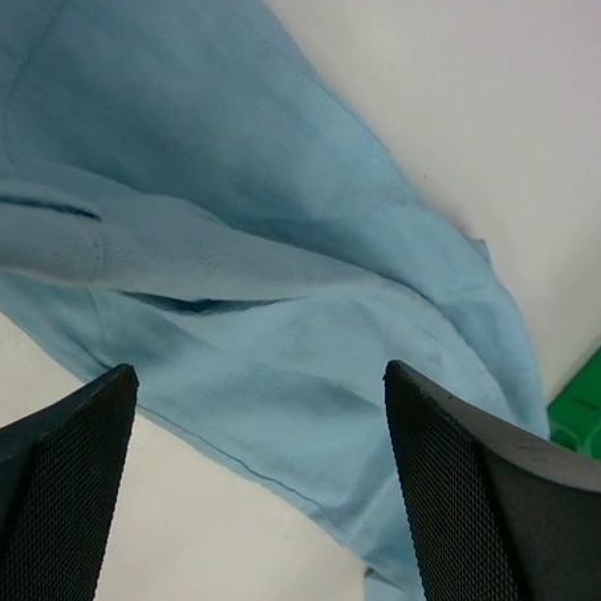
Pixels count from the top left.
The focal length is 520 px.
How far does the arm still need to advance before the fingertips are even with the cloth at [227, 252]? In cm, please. 6.9 cm.
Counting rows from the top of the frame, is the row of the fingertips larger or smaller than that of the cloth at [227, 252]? Larger.
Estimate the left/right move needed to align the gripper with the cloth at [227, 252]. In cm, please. 1.2 cm to the left.
